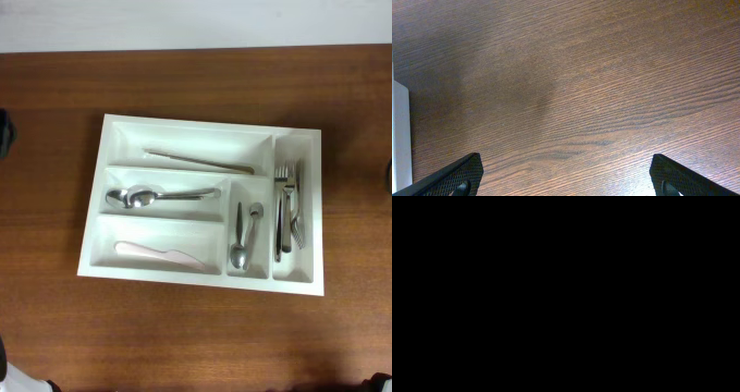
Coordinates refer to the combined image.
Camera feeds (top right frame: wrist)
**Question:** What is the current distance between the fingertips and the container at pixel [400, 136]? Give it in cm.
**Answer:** Something like 21.5cm.

